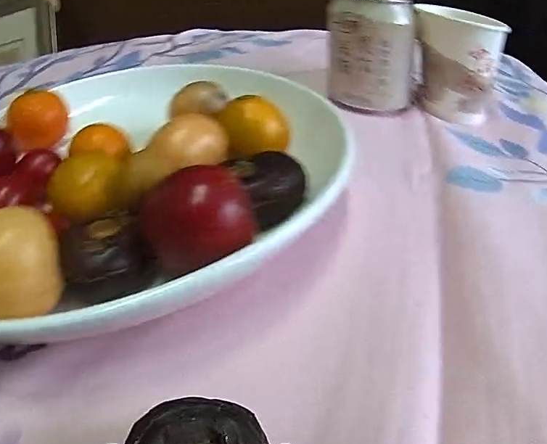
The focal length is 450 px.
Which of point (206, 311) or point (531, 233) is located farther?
point (531, 233)

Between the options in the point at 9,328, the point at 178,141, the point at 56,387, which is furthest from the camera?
the point at 178,141

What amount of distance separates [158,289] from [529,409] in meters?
0.131

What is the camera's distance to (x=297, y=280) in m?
0.184

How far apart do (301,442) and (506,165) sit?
0.231m

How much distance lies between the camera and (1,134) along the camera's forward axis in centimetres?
20.0

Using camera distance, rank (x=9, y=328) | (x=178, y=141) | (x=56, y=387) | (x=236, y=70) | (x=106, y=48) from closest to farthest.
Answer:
(x=9, y=328) < (x=56, y=387) < (x=178, y=141) < (x=236, y=70) < (x=106, y=48)

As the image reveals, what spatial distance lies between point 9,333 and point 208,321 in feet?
0.247

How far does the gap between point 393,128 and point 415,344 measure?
19.0 centimetres

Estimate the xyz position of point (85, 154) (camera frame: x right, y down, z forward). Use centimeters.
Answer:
(-8.3, -3.4, 19.0)

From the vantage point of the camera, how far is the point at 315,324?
0.542 feet

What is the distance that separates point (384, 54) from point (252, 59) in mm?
159

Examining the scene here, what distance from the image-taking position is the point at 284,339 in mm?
160

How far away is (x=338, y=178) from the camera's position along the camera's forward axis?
6.94 inches

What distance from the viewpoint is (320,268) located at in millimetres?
190

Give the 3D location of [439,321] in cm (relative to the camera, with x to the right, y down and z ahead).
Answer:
(6.7, 3.6, 16.5)

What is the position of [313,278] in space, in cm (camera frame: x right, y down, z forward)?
(1.6, 2.3, 18.5)

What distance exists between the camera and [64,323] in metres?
0.117

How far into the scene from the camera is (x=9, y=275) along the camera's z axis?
0.392 ft

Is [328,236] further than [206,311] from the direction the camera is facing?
Yes

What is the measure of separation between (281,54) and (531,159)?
0.849 ft

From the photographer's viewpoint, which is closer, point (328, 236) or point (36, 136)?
point (328, 236)

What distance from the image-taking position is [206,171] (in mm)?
155
